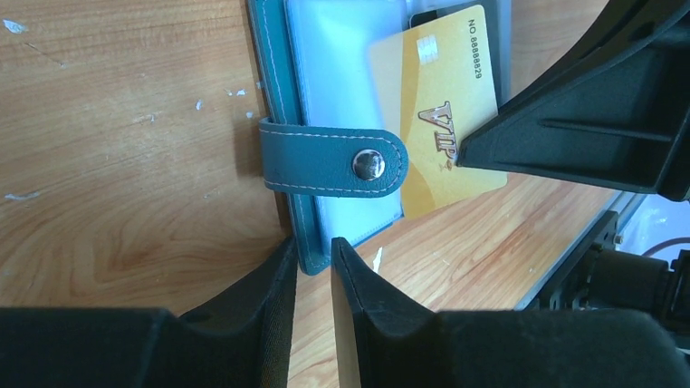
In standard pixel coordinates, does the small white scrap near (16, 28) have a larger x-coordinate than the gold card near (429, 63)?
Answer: no
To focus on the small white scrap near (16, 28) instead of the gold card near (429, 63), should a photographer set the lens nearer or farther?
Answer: nearer
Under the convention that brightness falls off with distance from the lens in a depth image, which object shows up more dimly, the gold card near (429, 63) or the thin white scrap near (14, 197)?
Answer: the gold card
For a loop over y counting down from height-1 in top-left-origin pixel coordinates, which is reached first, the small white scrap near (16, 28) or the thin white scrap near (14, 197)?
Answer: the thin white scrap
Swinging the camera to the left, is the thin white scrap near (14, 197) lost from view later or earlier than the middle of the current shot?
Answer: later
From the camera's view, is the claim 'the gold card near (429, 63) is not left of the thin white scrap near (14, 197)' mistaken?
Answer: no
